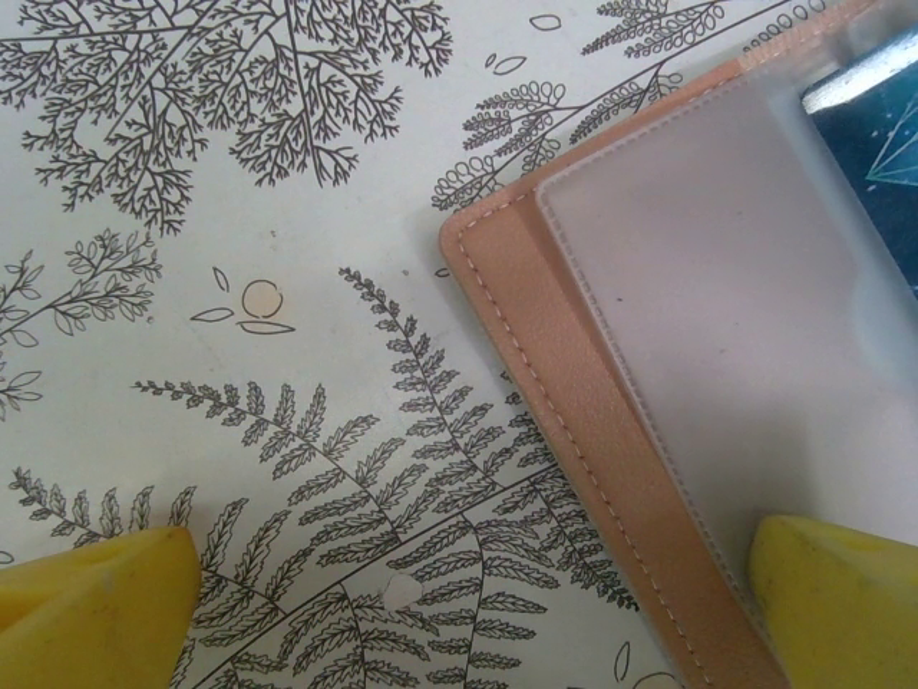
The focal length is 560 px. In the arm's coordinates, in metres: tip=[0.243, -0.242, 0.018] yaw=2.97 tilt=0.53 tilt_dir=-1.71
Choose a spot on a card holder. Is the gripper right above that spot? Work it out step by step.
Card holder: at (696, 307)
Going straight down, the gripper lands at: (475, 542)
Error right in the picture: about 0.040 m
Error up in the picture: about 0.040 m
Picture right, in the arm's axes = (cos(yaw), sin(yaw)) = (cos(2.97), sin(2.97)) = (-0.985, 0.171)
Picture up, in the arm's axes = (-sin(yaw), cos(yaw)) = (-0.171, -0.985)
Move = error right * picture right + error up * picture up = 0.040 * (-0.985, 0.171) + 0.040 * (-0.171, -0.985) = (-0.046, -0.033) m
Goal = tip + move = (0.243, -0.242) + (-0.046, -0.033) = (0.197, -0.275) m
Distance to move = sqrt((-0.046)^2 + (-0.033)^2) = 0.057 m
Lined up (within 0.02 m)? 0.057 >= 0.02, so no
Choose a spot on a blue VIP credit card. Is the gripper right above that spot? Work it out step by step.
Blue VIP credit card: at (862, 108)
Going straight down, the gripper lands at: (475, 542)
Error right in the picture: about 0.066 m
Error up in the picture: about 0.072 m
Picture right, in the arm's axes = (cos(yaw), sin(yaw)) = (cos(2.97), sin(2.97)) = (-0.985, 0.171)
Picture up, in the arm's axes = (-sin(yaw), cos(yaw)) = (-0.171, -0.985)
Move = error right * picture right + error up * picture up = 0.066 * (-0.985, 0.171) + 0.072 * (-0.171, -0.985) = (-0.077, -0.060) m
Goal = tip + move = (0.243, -0.242) + (-0.077, -0.060) = (0.166, -0.302) m
Distance to move = sqrt((-0.077)^2 + (-0.060)^2) = 0.098 m
Lined up (within 0.02 m)? 0.098 >= 0.02, so no
